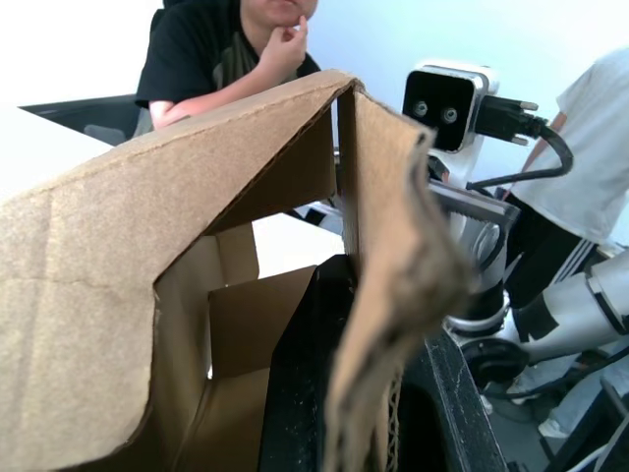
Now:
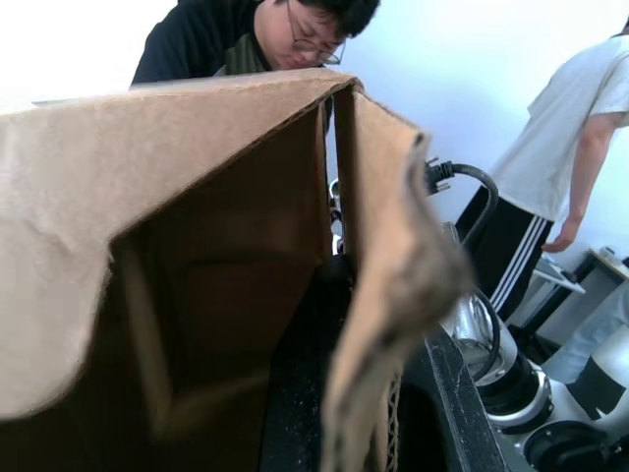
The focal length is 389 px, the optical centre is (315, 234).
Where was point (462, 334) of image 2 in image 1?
hidden
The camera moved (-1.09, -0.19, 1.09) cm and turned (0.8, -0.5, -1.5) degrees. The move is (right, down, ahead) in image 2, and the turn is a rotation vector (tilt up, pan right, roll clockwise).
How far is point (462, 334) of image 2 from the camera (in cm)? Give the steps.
In image 1: hidden, so can't triangulate
Depth by eye: about 28.6 cm
